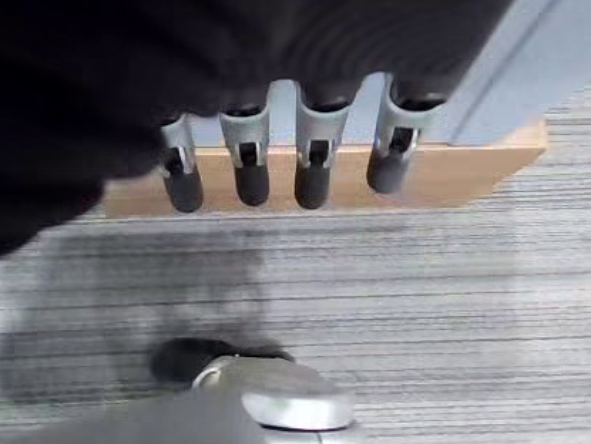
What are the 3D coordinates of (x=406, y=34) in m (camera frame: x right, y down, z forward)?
(0.019, -0.033, 0.084)

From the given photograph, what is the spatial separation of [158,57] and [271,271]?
526mm

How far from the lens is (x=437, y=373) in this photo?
588 millimetres

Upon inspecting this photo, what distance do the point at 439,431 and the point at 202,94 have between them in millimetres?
600

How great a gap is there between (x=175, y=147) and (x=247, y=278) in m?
0.44

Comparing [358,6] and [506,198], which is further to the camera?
[506,198]

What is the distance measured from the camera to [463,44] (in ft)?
0.31

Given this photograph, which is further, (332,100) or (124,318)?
(124,318)

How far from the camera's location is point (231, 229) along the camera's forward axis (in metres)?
0.59

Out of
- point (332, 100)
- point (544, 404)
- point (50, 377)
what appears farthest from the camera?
point (544, 404)

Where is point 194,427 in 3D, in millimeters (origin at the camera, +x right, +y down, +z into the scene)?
(-53, 108, 229)

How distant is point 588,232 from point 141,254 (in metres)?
0.60

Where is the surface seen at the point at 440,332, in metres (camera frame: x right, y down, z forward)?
(0.185, 0.143, 0.601)

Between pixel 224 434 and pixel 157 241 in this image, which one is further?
pixel 157 241

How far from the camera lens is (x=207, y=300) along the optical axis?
22.12 inches

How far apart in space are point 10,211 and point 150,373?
0.52 m

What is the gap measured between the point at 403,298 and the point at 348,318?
7.8 cm

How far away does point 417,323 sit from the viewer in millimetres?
599

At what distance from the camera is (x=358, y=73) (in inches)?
3.72

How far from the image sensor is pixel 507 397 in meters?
0.59

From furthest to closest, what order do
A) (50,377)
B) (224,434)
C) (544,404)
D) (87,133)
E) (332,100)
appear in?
(544,404)
(50,377)
(224,434)
(332,100)
(87,133)

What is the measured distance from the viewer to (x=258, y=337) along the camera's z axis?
0.56 metres

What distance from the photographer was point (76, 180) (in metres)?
0.07
